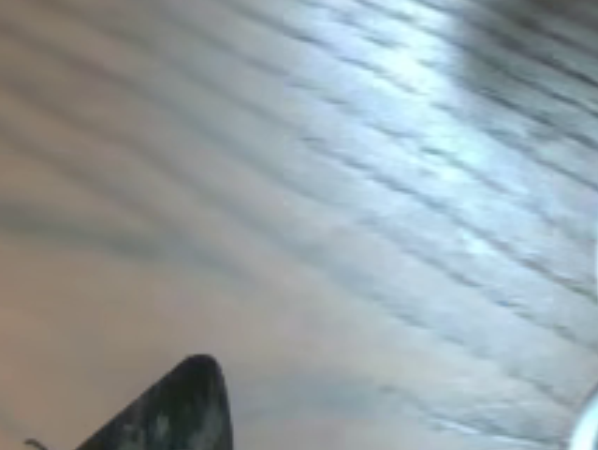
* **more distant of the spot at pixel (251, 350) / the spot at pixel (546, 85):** The spot at pixel (251, 350)
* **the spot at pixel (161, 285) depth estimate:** 17cm
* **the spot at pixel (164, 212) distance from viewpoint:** 16cm
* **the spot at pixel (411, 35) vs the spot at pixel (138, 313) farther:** The spot at pixel (138, 313)
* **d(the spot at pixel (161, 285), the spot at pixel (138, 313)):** 1cm
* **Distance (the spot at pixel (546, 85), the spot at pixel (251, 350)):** 8cm
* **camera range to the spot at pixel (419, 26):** 12cm
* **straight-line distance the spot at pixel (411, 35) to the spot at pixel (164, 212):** 6cm
